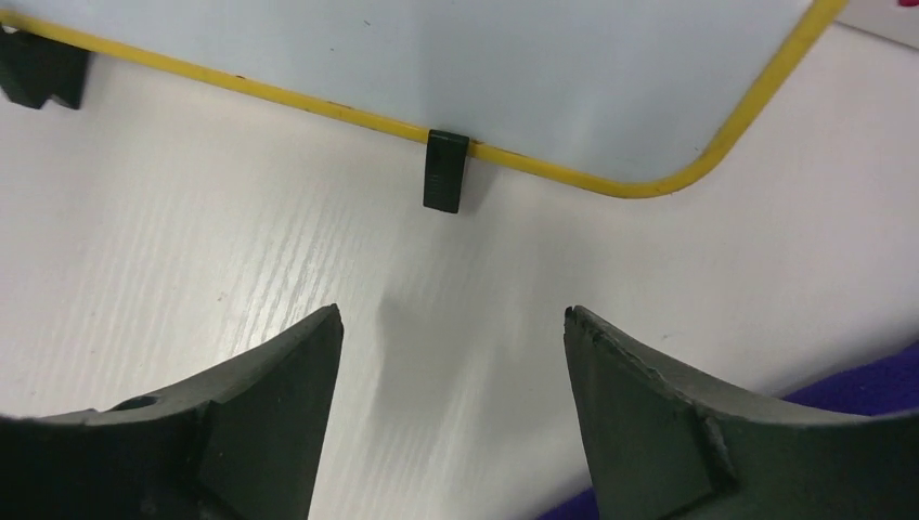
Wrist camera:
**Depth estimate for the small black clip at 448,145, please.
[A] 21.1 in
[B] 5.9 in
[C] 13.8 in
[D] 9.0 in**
[B] 5.9 in

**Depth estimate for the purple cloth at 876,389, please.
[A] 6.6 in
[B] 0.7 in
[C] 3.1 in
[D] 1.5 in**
[A] 6.6 in

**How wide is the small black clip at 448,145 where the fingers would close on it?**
0.5 in.

